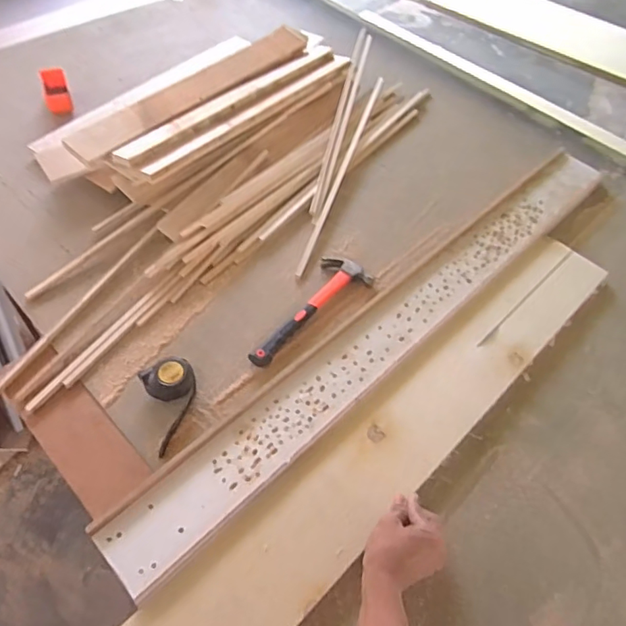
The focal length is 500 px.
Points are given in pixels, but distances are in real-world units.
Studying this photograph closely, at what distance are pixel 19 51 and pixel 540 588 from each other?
1.44 metres

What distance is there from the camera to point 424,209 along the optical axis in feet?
3.24

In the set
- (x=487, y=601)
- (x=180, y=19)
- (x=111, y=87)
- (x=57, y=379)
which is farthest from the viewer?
(x=180, y=19)

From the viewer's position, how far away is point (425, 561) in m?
0.57

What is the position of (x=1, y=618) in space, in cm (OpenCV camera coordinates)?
(-75.2, 73.8, 117.3)

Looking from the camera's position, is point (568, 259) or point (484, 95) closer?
point (568, 259)

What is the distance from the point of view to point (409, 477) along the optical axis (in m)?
0.67

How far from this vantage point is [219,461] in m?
0.65

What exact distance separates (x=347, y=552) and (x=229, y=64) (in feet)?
3.23

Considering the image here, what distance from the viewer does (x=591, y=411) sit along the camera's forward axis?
2.461ft

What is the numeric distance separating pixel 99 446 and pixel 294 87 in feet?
2.74

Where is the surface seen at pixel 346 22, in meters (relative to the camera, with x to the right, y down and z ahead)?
(0.095, -0.831, 1.441)

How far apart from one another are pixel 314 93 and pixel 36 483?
1260mm

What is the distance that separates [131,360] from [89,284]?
165 mm

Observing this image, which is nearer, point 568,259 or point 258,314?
point 258,314

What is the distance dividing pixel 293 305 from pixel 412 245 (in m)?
0.26

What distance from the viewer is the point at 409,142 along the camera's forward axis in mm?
1097

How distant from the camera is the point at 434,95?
3.961 ft

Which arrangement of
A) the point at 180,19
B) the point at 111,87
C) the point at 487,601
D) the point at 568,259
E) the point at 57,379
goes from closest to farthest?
the point at 487,601 → the point at 57,379 → the point at 568,259 → the point at 111,87 → the point at 180,19

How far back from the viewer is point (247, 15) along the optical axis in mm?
1398

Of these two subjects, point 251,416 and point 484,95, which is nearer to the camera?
point 251,416

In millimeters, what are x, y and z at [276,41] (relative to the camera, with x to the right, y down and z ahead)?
(-85, -635, 1174)

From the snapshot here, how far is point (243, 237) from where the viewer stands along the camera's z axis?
0.89 meters
